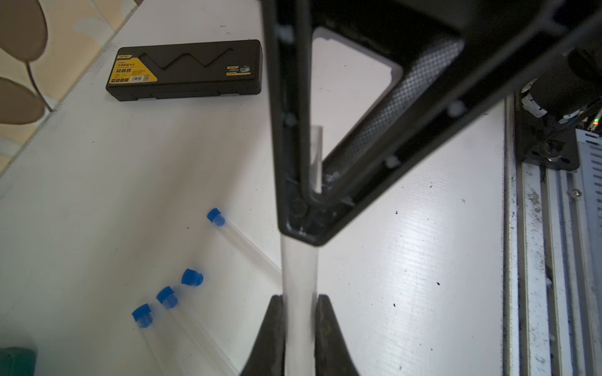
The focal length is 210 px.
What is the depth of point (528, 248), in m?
0.254
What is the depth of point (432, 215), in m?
0.272
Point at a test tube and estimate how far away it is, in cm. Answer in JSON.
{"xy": [254, 253], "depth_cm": 26.4}
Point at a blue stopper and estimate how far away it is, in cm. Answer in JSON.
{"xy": [191, 277], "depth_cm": 24.7}
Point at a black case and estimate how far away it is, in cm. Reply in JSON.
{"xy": [216, 68], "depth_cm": 33.6}
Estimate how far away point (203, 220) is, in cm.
28.1
